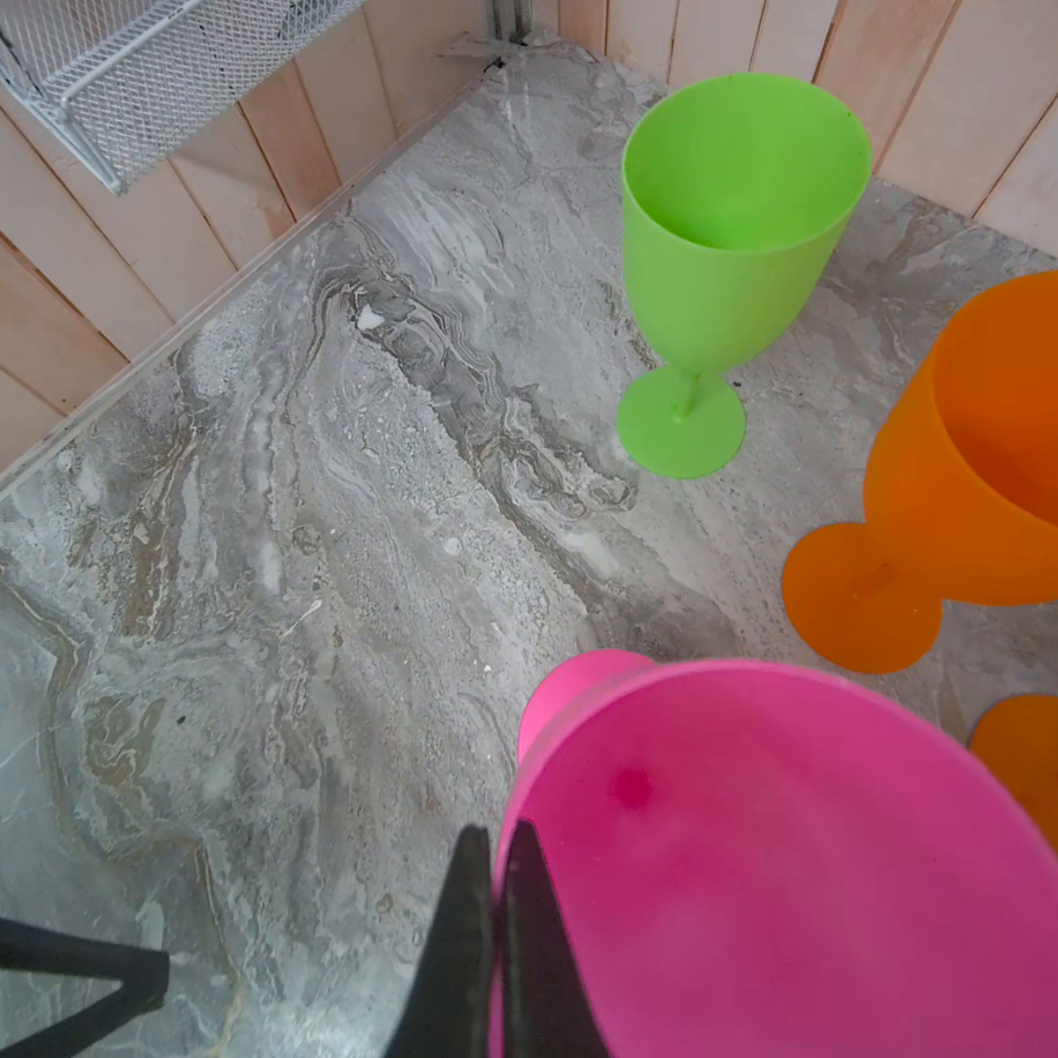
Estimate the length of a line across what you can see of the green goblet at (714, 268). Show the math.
Actual size ≈ 7.3 cm
Edge pixels: (624, 225), (799, 310)
Size in pixels = √((799 - 624)² + (310 - 225)²) = 195 px
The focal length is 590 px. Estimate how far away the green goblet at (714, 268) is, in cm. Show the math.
Distance from the camera = focal length · actual size / size in pixels = 590 · 7.3 / 195 = 22.1 cm
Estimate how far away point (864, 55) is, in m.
0.39
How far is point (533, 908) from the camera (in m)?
0.07
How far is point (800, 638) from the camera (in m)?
0.30
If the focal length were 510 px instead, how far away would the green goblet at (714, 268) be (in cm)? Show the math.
Distance from the camera = focal length · actual size / size in pixels = 510 · 7.3 / 195 = 19.1 cm
